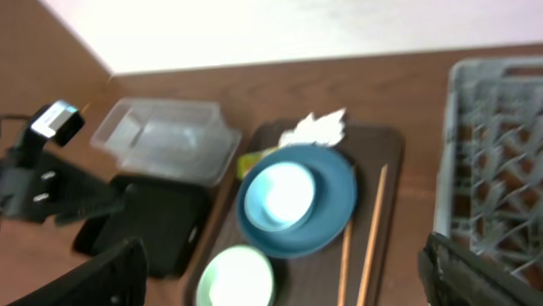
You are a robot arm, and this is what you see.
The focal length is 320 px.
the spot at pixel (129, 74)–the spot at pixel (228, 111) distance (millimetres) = 500
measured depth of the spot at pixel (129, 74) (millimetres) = 1066
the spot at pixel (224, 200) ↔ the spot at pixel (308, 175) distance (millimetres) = 190
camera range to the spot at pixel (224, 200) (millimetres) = 621
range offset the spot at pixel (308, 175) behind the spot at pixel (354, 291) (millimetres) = 78
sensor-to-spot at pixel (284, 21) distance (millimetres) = 699
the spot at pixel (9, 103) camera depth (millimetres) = 861
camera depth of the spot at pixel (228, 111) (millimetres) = 774
